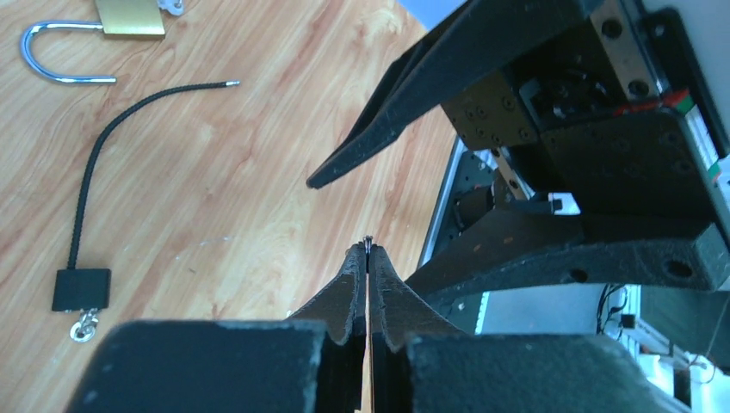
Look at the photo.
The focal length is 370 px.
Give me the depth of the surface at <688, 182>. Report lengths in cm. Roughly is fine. Maybe 11 centimetres.
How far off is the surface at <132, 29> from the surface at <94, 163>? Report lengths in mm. Approximately 132 millimetres.
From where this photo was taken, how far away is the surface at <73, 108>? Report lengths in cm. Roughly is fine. 32 centimetres or so.
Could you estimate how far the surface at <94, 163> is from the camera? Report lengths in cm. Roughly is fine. About 31 centimetres.
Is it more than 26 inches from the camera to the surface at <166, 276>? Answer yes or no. no
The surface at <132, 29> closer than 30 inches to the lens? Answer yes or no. yes
